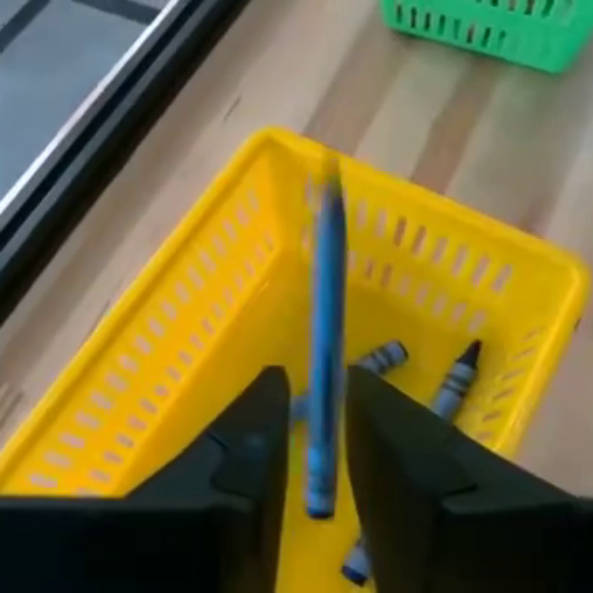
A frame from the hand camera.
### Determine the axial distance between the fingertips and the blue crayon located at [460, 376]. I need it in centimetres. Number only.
6.9

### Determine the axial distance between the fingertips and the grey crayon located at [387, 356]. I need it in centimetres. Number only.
7.9

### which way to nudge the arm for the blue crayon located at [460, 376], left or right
right

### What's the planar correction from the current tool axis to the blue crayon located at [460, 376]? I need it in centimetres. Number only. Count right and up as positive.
5.5, -3.3

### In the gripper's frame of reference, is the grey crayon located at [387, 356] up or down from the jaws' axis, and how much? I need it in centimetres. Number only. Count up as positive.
-3.0

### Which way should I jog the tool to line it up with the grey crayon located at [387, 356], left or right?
right

